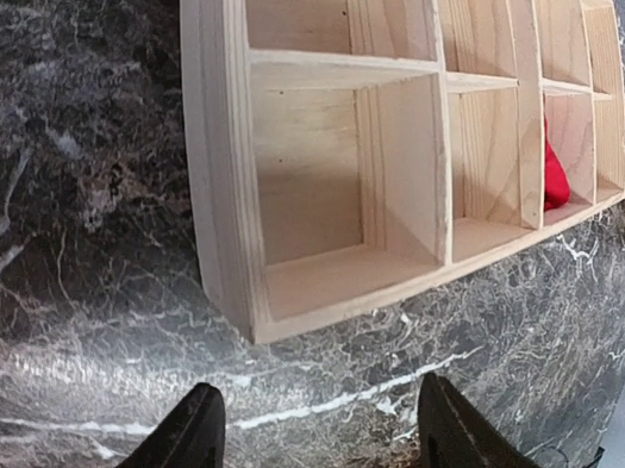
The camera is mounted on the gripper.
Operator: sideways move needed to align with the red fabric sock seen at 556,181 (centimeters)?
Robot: 14.2 cm to the right
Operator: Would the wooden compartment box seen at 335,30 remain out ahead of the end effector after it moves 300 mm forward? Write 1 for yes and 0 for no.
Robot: 0
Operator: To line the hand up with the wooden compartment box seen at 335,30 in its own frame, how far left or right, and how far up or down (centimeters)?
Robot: 0.8 cm to the right; 7.6 cm up
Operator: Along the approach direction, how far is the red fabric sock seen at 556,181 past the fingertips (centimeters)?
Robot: About 13.4 cm
